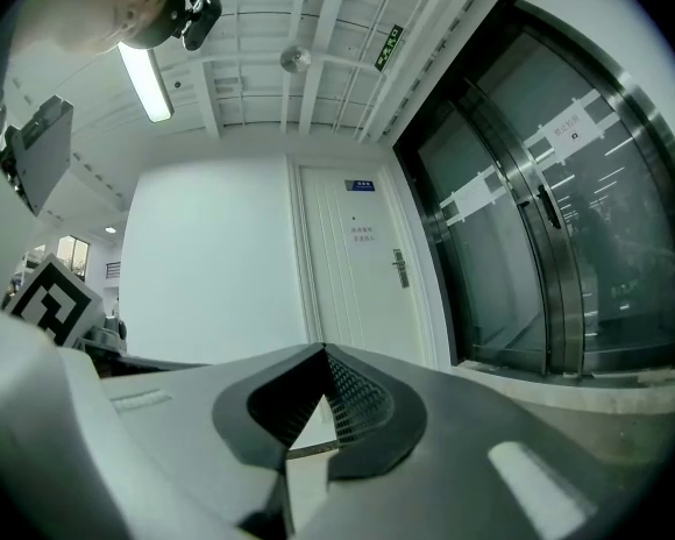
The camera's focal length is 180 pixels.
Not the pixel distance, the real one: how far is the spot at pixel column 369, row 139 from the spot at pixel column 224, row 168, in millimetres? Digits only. 1579
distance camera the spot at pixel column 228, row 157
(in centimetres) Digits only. 122.9
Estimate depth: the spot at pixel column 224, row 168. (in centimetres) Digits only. 119.9
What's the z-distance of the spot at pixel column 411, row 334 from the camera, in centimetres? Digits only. 137.3
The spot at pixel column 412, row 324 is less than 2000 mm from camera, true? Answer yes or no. yes
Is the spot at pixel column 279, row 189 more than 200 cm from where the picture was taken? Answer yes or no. no
